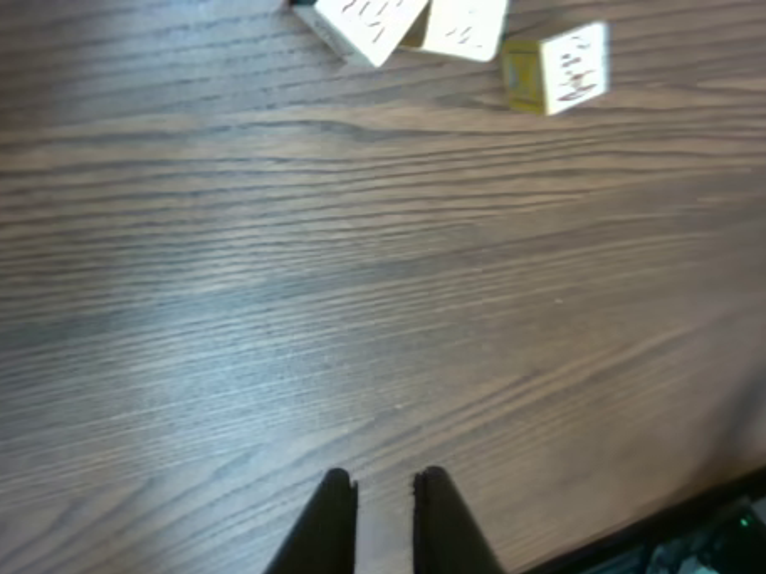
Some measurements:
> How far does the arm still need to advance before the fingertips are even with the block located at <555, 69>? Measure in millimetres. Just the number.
168
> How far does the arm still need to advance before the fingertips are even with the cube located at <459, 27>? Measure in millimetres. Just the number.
149
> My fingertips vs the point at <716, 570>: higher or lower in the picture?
higher
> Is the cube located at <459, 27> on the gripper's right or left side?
right
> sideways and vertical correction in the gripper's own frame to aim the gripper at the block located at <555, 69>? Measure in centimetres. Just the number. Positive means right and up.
(7.3, 6.1)
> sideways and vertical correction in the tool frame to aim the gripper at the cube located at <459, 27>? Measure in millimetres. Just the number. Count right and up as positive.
(30, 75)
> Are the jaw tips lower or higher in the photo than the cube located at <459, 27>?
lower
